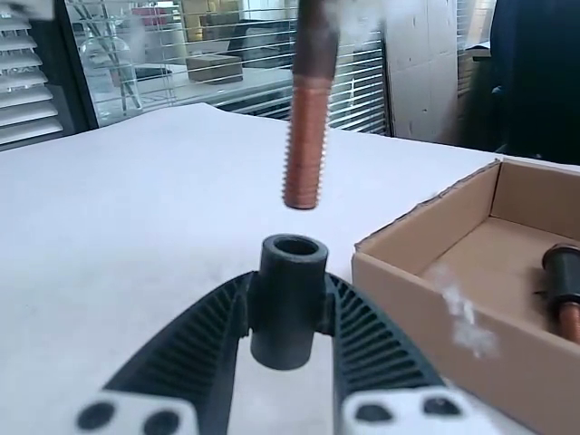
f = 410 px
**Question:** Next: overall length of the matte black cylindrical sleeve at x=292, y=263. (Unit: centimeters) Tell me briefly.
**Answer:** Roughly 3.9 centimeters.

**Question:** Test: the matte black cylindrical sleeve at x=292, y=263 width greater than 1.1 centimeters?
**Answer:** yes

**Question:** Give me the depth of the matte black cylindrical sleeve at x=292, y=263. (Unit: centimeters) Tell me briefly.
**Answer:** Estimated at 10.9 centimeters.

